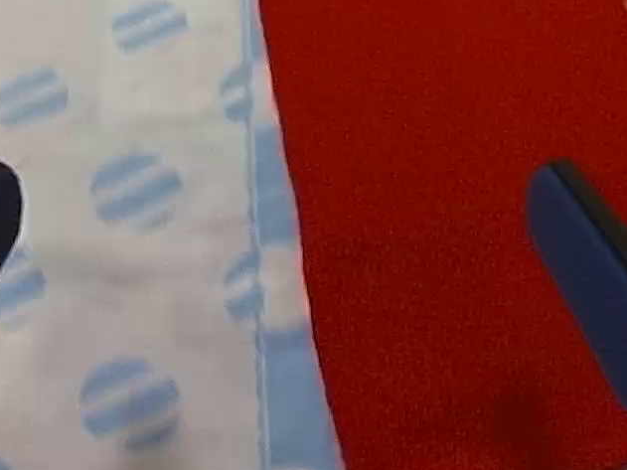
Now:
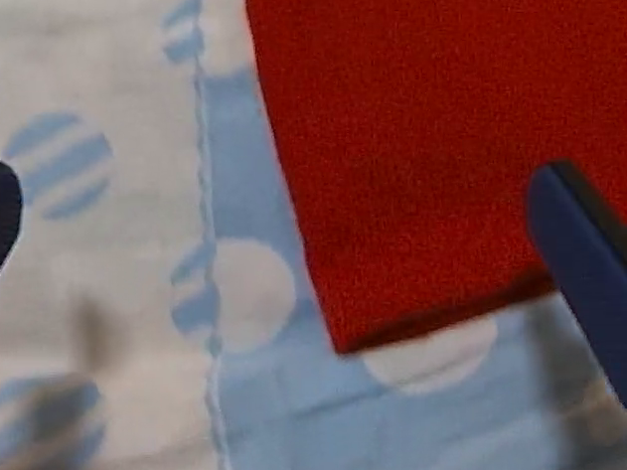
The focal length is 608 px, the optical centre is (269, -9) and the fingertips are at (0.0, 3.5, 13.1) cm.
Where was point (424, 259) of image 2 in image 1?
out of view
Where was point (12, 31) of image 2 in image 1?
[80, 275]
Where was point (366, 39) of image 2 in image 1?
[411, 299]
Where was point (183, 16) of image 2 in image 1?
[243, 271]
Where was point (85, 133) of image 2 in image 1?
[154, 378]
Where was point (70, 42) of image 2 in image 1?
[136, 292]
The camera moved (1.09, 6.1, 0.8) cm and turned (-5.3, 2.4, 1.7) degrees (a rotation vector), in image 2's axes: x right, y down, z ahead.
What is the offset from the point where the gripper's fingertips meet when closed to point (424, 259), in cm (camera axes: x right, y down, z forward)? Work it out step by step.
Same point in image 1: out of view, so can't triangulate
Depth by eye ~ 12.0 cm
Right of the camera ~ 3.4 cm
Down from the camera ~ 5.8 cm
From the fingertips = (right, down, depth) - fingertips = (3.4, 5.8, 12.0) - (0.0, 3.5, 13.1) = (3.4, 2.3, -1.1) cm
Between the fingers? no
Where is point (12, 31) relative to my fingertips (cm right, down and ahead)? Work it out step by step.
Same point in image 1: (80, 275)
Lens distortion: too large to triangulate
Depth by eye ~ 16.1 cm
Right of the camera ~ -7.3 cm
Down from the camera ~ 1.1 cm
From the fingertips = (right, down, depth) - fingertips = (-7.3, 1.1, 16.1) - (0.0, 3.5, 13.1) = (-7.3, -2.4, 3.0) cm
Between the fingers? no
